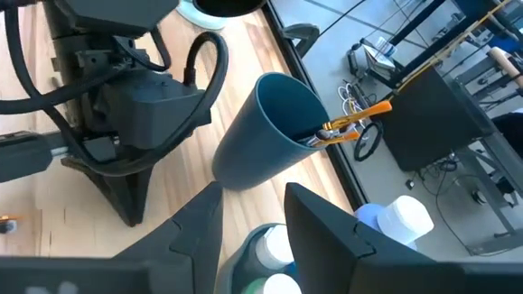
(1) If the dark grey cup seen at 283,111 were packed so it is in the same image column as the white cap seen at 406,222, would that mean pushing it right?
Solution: yes
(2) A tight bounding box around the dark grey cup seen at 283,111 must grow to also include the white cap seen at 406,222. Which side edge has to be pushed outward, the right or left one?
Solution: right
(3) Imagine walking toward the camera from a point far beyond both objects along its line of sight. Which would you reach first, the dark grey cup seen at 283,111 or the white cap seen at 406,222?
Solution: the dark grey cup
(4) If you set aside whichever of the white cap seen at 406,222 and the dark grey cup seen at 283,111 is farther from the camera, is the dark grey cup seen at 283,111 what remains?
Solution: no
